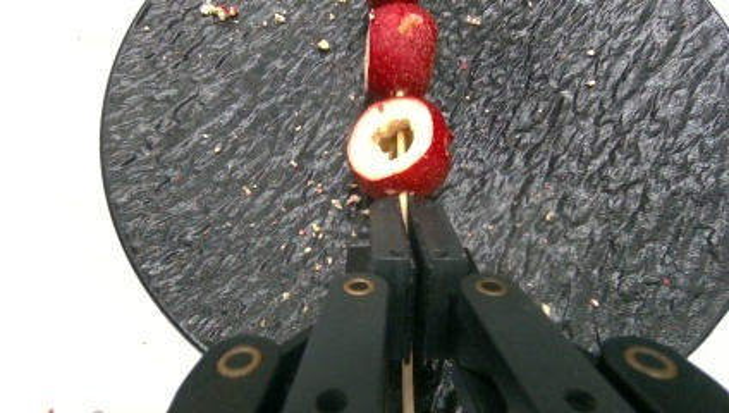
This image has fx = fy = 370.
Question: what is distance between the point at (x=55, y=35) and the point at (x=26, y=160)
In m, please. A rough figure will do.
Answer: about 0.06 m

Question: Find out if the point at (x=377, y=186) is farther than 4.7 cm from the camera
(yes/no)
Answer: yes

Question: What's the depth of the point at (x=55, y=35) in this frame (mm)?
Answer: about 159 mm

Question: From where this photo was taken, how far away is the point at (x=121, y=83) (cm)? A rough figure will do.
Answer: about 12 cm

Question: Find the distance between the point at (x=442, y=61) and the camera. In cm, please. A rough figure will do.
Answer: about 14 cm

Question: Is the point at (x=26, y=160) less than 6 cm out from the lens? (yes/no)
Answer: no

